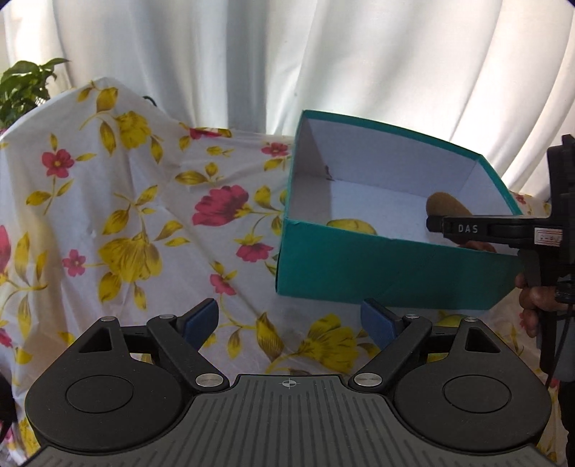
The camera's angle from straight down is 40°.
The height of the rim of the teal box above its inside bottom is 4.1 in.
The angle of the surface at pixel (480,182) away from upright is 0°.
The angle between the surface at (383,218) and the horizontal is 1°.
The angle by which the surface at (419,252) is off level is 90°.
